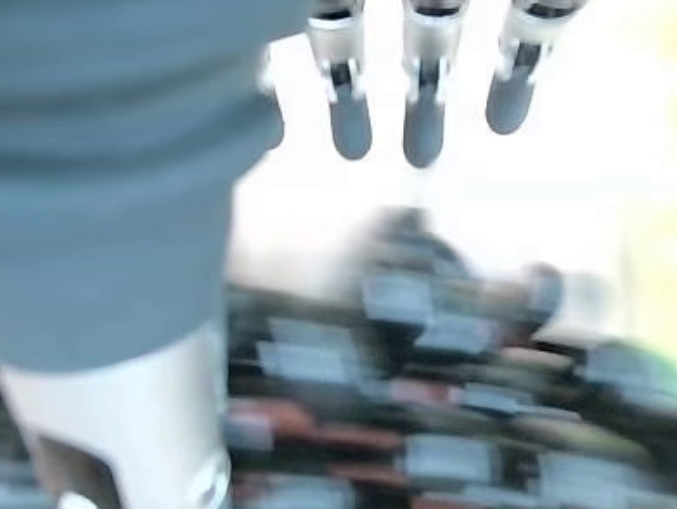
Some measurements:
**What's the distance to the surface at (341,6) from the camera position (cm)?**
Approximately 12.6 centimetres

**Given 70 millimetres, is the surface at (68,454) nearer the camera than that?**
No

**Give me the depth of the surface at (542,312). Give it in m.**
Approximately 0.228 metres

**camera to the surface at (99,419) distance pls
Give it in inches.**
Approximately 3.5 inches

